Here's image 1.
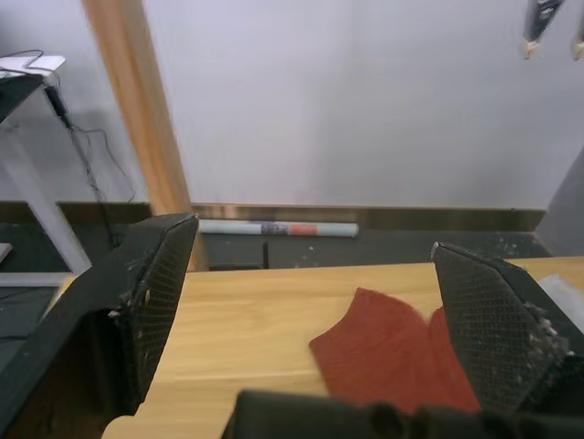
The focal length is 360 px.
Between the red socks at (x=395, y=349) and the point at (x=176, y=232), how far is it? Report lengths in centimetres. 24.5 centimeters
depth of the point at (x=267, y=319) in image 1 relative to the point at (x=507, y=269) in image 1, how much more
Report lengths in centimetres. 25.4 centimeters
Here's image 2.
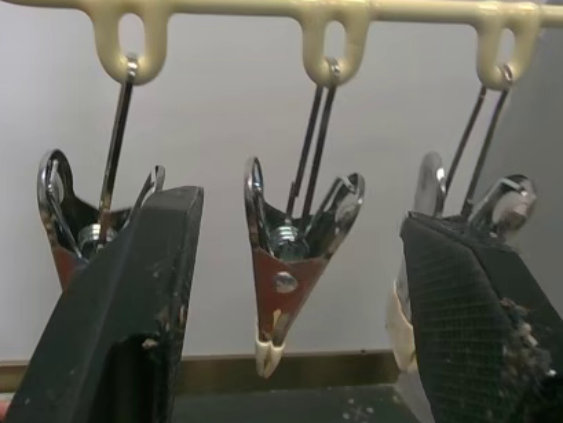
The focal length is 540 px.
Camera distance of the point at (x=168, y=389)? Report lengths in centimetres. 6.7 centimeters
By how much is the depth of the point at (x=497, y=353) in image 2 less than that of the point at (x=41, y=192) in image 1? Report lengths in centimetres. 78.0 centimeters
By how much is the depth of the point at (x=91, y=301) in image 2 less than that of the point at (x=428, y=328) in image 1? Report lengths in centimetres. 22.5 centimeters
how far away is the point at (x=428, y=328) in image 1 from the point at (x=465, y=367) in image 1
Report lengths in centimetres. 22.8 centimeters
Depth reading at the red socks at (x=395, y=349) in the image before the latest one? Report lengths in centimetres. 28.1 centimeters
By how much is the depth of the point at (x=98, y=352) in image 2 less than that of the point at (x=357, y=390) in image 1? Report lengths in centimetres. 20.3 centimeters
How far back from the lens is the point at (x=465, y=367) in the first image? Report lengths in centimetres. 8.3 centimeters
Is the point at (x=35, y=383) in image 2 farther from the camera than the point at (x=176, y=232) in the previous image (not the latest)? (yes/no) no
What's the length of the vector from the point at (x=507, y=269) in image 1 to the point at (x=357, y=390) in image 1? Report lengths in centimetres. 21.7 centimeters
